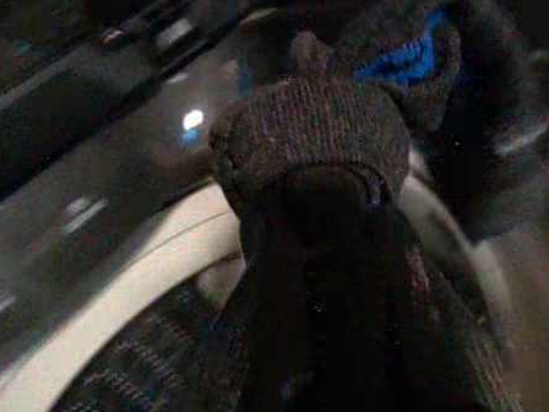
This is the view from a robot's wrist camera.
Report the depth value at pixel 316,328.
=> 7 centimeters
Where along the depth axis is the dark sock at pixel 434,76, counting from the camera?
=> 11 centimeters
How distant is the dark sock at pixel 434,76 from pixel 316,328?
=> 7 centimeters
